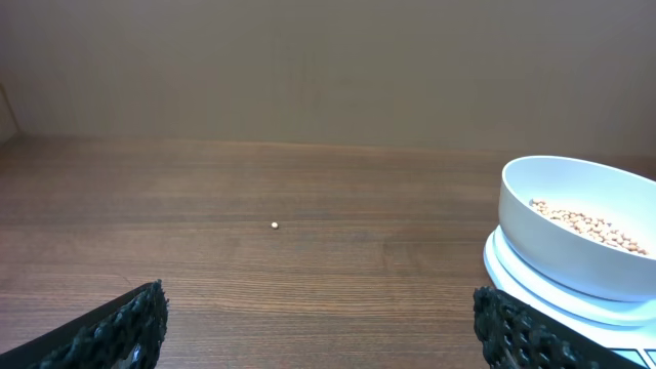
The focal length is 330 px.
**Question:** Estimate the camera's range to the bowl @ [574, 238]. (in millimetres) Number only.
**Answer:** 245

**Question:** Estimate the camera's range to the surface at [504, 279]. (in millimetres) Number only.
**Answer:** 312

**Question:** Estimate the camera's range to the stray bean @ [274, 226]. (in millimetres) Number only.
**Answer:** 398

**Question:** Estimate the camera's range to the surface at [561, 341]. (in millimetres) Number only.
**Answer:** 65

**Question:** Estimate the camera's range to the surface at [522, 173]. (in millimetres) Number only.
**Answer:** 357

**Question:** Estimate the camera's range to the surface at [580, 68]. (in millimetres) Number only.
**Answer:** 561

